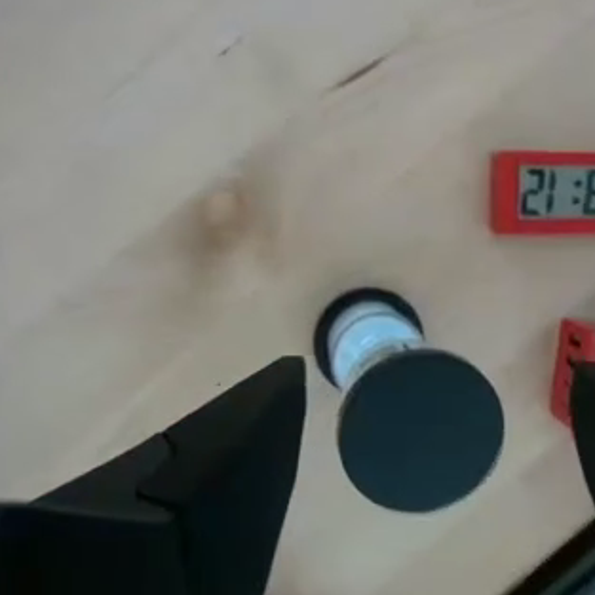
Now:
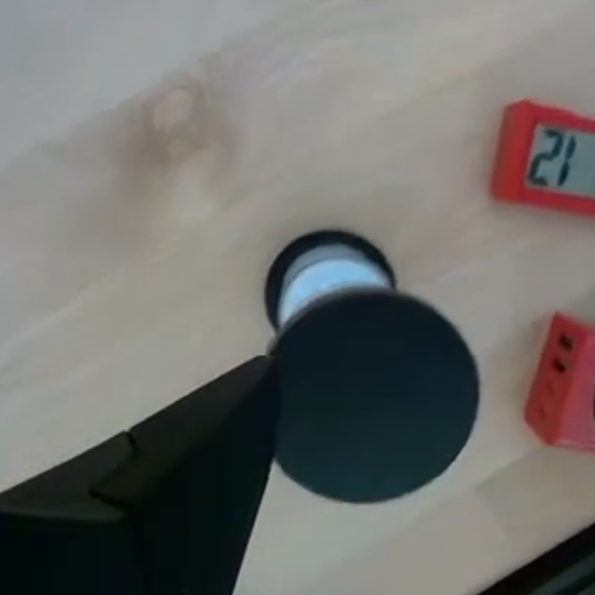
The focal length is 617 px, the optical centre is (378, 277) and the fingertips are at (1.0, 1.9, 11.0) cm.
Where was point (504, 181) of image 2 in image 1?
[500, 218]
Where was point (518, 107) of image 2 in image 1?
[500, 156]
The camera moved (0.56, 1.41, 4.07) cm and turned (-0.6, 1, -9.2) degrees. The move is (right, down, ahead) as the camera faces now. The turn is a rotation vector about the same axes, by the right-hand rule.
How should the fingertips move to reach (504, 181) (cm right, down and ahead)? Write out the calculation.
In image 1: (500, 218)
Lens distortion: small
With the camera's turn undone = (500, 218) rotated by (0.6, -1, 9.2) degrees = (497, 231)
Parallax in y = 231 - 181 = 50 px
Pixels from centre = 231 - 277 = -46 px
Depth = (focal length * move down - pixels from centre * move ahead) / parallax = (617 * 1.41 - (-46) * 4.07) / 50 = (869.97 - (-187.22)) / 50 = 1057.19 / 50 = 21.1 cm
Right of the camera = (x - centre x) * depth / focal length = (504 - 378) * 21.1 / 617 = 4.3 cm
Down from the camera = (y - centre y) * depth / focal length = (181 - 277) * 21.1 / 617 = -3.3 cm
From the fingertips = (right, down, depth) - fingertips = (4.3, -3.3, 21.1) - (1.0, 1.9, 11.0) = (3.3, -5.2, 10.1) cm
If I closed now, would that point be between the fingertips? no
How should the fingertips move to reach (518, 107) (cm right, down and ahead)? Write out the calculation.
In image 1: (500, 156)
Lens distortion: small
With the camera's turn undone = (500, 156) rotated by (0.6, -1, 9.2) degrees = (507, 170)
Parallax in y = 170 - 107 = 63 px
Pixels from centre = 170 - 277 = -107 px
Depth = (focal length * move down - pixels from centre * move ahead) / parallax = (617 * 1.41 - (-107) * 4.07) / 63 = (869.97 - (-435.49)) / 63 = 1305.46 / 63 = 20.7 cm
Right of the camera = (x - centre x) * depth / focal length = (518 - 378) * 20.7 / 617 = 4.7 cm
Down from the camera = (y - centre y) * depth / focal length = (107 - 277) * 20.7 / 617 = -5.7 cm
From the fingertips = (right, down, depth) - fingertips = (4.7, -5.7, 20.7) - (1.0, 1.9, 11.0) = (3.7, -7.6, 9.7) cm
If I closed now, would that point be between the fingertips? no
